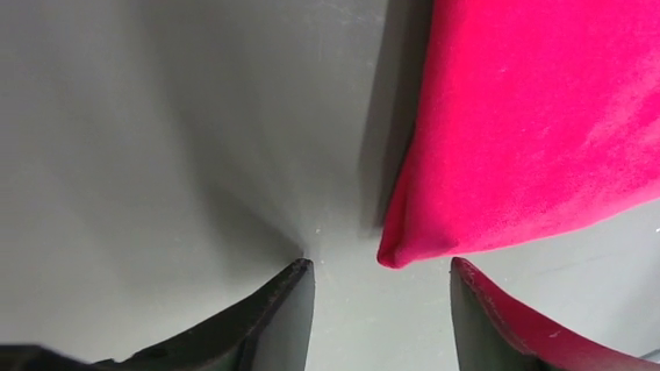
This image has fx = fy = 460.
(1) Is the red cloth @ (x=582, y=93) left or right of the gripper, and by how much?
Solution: Roughly 6.0 centimetres right.
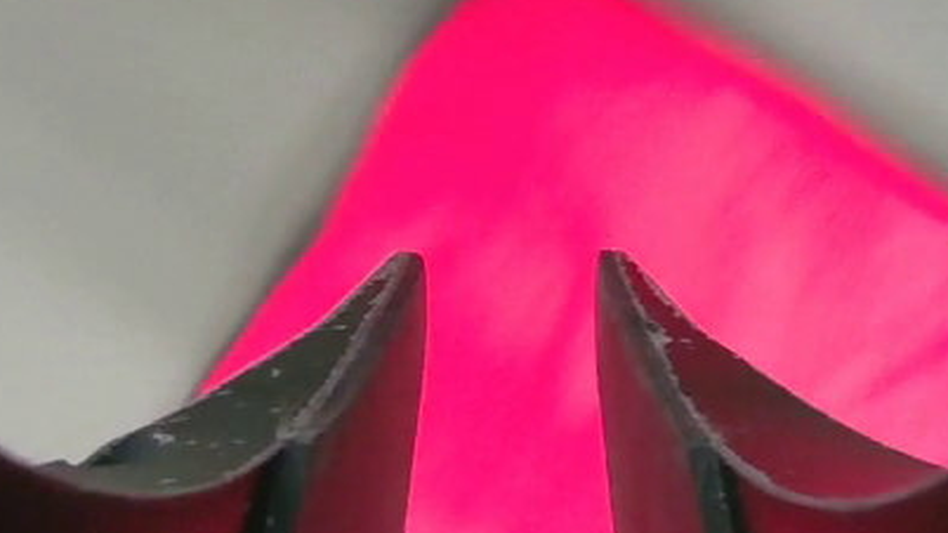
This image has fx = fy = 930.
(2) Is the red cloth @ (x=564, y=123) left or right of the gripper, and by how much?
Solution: Roughly 1.1 centimetres right.
